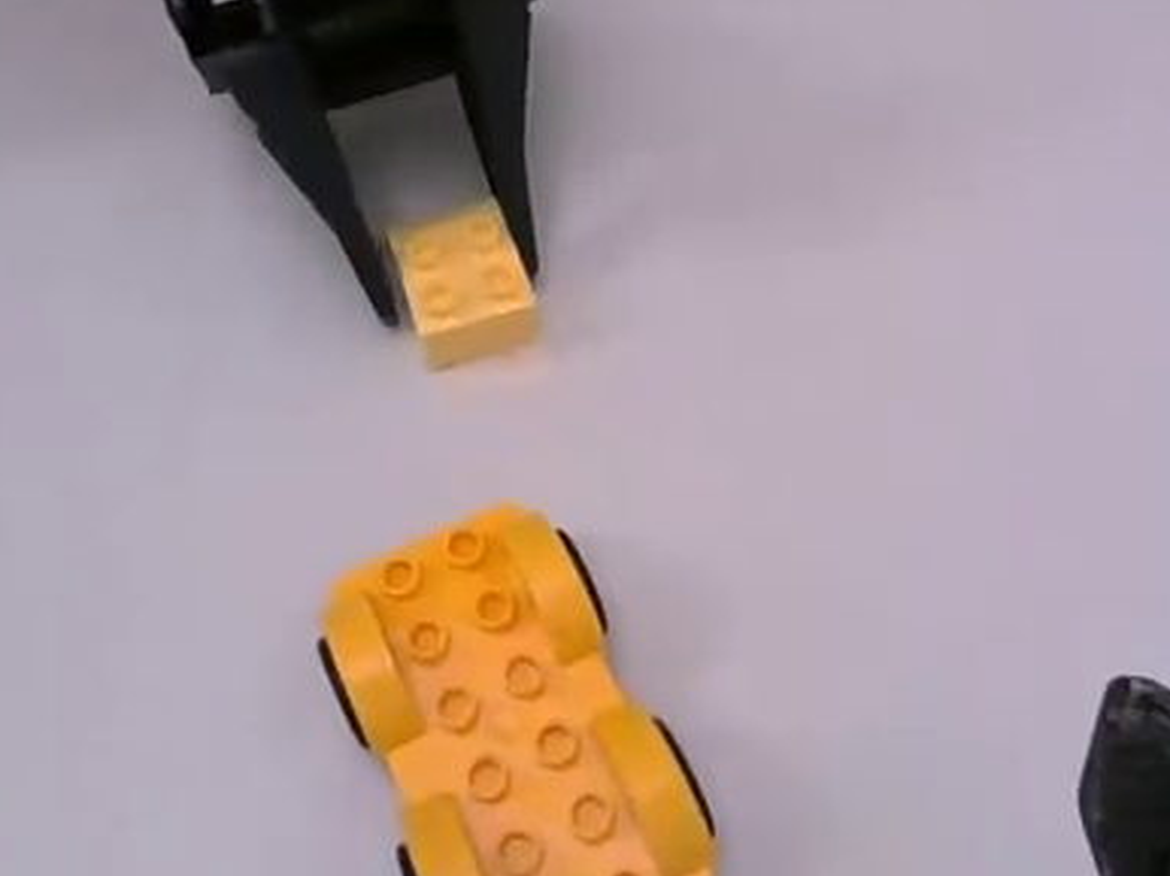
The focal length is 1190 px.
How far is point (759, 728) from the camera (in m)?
0.27
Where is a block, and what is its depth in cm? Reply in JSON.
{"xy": [471, 289], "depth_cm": 31.5}
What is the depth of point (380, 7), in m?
0.31
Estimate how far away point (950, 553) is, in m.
0.28
